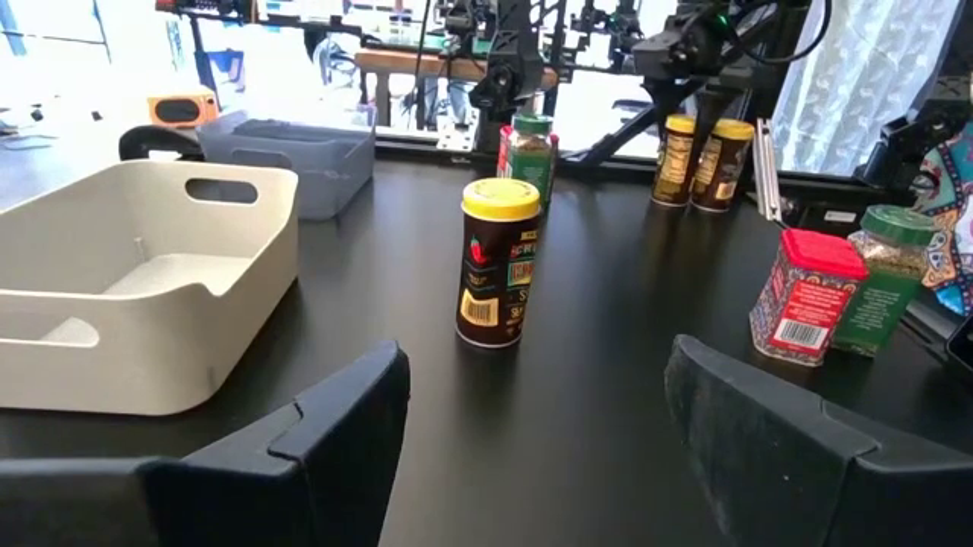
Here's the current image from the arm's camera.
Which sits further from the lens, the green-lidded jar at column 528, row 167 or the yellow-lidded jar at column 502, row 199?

The green-lidded jar

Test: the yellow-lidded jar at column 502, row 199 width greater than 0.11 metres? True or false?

False

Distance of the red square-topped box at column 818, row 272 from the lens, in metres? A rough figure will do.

0.33 metres

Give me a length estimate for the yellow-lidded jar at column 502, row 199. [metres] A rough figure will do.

0.12 metres

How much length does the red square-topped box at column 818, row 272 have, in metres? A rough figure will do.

0.10 metres

